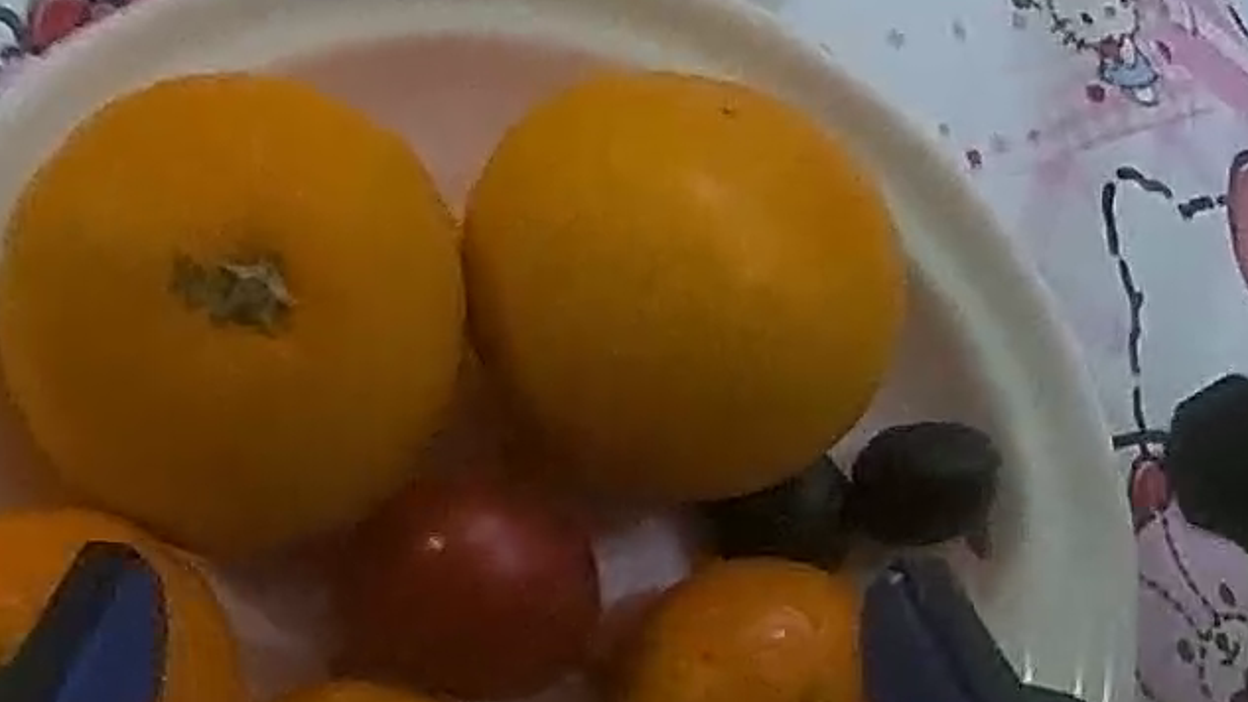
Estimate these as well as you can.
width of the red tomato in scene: 36 millimetres
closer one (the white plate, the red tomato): The red tomato
